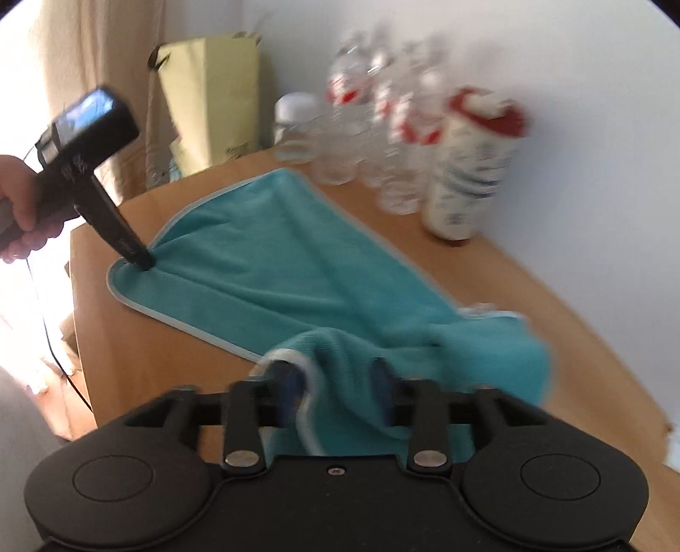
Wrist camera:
depth order the surface at <412, 65> vs the surface at <127, 369> - farther = the surface at <412, 65>
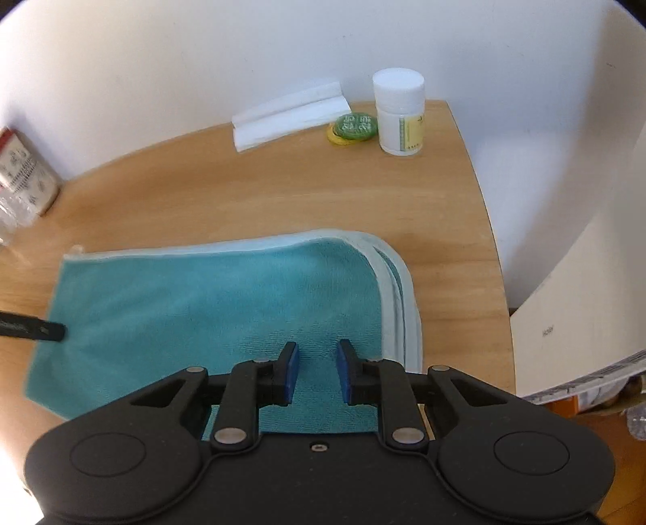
depth order the surface at <277, 324> vs the surface at <517, 421> - farther = the surface at <277, 324>
